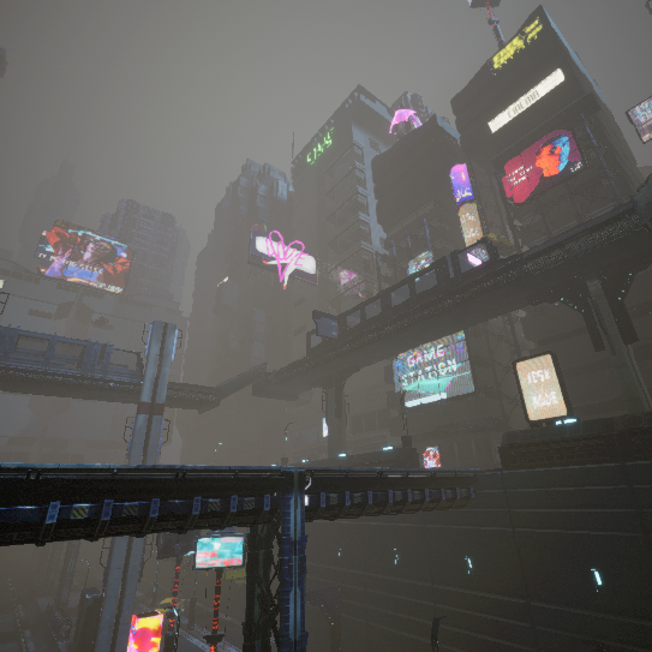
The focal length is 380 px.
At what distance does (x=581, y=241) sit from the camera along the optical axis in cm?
2150

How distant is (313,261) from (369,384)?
28.4 metres

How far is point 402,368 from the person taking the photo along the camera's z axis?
43.3 metres

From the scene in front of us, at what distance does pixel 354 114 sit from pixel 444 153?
120ft

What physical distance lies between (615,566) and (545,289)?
15.6m

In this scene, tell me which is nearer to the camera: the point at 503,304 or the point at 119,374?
the point at 503,304

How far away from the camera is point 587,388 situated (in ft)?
93.6

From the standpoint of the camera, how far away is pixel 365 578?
91.7 ft

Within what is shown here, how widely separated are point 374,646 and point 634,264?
95.9 ft

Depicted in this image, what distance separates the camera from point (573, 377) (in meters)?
29.5

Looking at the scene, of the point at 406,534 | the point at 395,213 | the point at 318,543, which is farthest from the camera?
the point at 395,213

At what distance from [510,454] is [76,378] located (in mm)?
34244

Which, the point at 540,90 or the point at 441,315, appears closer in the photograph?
the point at 441,315

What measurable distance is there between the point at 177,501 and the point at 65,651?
1350 inches

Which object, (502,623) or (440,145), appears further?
(440,145)

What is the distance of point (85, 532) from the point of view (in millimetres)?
11557

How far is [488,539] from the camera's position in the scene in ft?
71.0

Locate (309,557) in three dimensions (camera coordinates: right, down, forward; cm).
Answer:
(-138, 1966, 3356)

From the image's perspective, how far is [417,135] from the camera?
5042 cm

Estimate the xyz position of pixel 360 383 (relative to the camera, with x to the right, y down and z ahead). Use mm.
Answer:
(5076, 8136, 55457)

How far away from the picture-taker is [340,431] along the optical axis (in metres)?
40.0

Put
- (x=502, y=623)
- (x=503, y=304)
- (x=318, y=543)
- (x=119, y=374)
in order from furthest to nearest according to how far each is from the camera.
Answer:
(x=119, y=374) > (x=318, y=543) > (x=503, y=304) > (x=502, y=623)

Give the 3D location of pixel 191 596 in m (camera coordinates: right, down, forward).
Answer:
(-16.75, 33.66, 49.74)
